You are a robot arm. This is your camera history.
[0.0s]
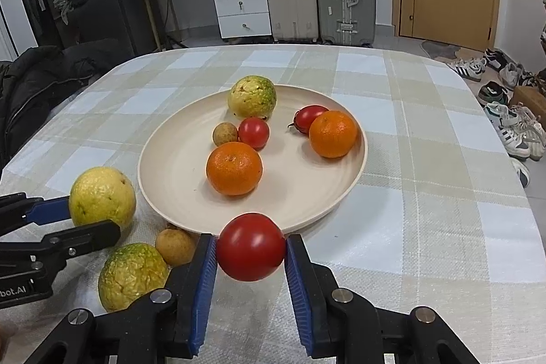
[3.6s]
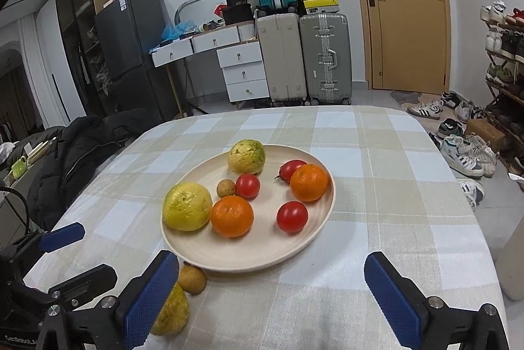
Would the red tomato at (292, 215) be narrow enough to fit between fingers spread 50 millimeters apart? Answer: Yes
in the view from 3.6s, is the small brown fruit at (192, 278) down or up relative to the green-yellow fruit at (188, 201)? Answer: Down
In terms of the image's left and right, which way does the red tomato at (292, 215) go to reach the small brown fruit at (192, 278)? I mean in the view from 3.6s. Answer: Left
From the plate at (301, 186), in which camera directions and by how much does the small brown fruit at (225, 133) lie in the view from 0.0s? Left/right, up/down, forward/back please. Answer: Left: 63 millimeters, then up: 47 millimeters, then forward: 29 millimeters
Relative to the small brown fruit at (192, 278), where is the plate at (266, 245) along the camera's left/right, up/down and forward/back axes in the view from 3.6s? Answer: Right: 62 millimeters, then up: 22 millimeters, then forward: 40 millimeters
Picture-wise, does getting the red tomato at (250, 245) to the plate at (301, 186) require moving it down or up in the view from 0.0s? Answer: Up
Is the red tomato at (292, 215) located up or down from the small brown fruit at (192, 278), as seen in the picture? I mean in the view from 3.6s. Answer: Up
